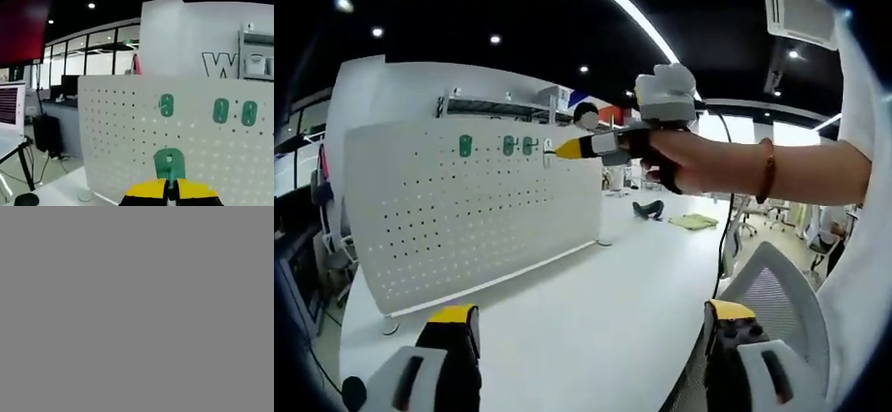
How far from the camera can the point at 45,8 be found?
1.540 ft

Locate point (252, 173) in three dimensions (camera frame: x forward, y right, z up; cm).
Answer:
(24.0, 20.9, -13.7)

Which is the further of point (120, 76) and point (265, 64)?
point (265, 64)

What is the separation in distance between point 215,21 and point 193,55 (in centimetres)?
72.2

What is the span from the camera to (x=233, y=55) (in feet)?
7.304

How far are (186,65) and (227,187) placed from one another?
2540 millimetres

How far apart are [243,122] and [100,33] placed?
14.762 ft

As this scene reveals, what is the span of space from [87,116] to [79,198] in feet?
0.889

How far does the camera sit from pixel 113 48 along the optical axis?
3981 mm

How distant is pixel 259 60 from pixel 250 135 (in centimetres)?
196.5

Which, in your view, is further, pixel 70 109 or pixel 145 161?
pixel 70 109

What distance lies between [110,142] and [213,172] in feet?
0.820

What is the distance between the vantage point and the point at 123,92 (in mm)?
370

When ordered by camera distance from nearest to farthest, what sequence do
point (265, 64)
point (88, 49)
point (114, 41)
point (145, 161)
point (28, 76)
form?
point (145, 161) < point (265, 64) < point (114, 41) < point (88, 49) < point (28, 76)

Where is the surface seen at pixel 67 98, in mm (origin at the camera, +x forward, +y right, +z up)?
(2705, -1190, 77)

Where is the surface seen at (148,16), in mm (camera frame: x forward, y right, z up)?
(2680, 138, 1519)

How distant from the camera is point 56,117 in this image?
2351 millimetres

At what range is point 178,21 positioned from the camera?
8.076 feet

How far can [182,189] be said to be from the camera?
0.291 ft

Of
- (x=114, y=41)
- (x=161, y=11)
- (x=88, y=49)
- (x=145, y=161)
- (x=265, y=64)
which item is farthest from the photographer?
(x=88, y=49)

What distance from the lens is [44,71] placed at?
205.30 inches

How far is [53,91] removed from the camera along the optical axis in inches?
100.63

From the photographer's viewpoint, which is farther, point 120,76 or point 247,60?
point 247,60
